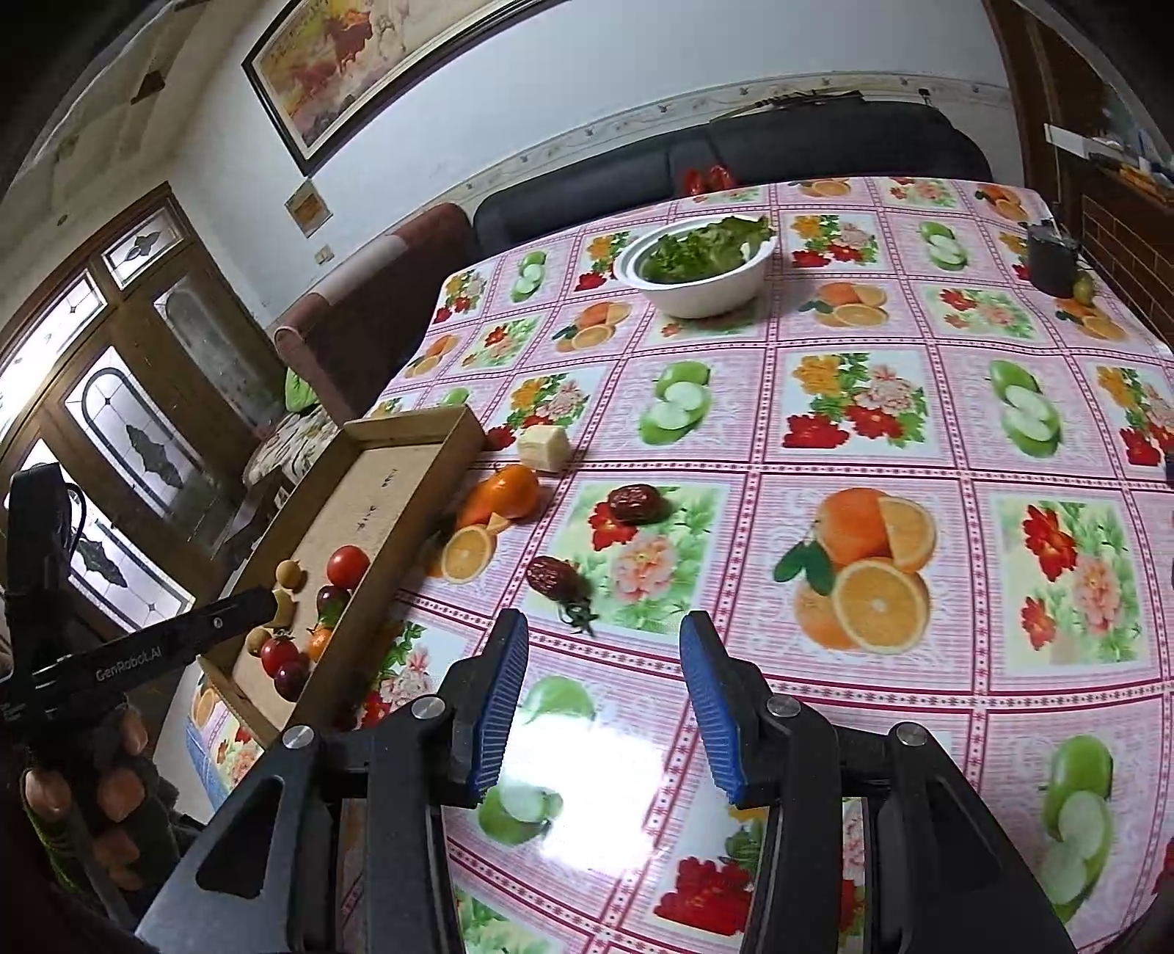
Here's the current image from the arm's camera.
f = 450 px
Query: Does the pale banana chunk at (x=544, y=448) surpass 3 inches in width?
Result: no
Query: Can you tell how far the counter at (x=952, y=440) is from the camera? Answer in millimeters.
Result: 200 millimeters
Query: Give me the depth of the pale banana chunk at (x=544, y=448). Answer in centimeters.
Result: 29.4 centimeters
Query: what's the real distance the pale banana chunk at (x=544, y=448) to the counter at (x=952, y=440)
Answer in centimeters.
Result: 25.7 centimeters
